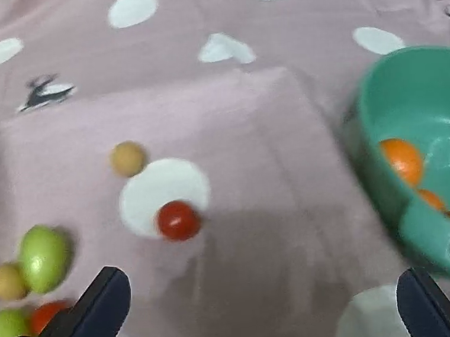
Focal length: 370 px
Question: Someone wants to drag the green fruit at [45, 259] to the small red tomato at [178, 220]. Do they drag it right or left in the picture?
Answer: Right

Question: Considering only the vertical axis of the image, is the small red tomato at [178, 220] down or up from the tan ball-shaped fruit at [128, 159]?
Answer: Down

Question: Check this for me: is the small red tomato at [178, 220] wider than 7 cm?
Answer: Nope

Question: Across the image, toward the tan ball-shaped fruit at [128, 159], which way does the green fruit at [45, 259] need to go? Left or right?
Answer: Right

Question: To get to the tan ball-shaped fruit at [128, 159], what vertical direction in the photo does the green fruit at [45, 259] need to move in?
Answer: Up

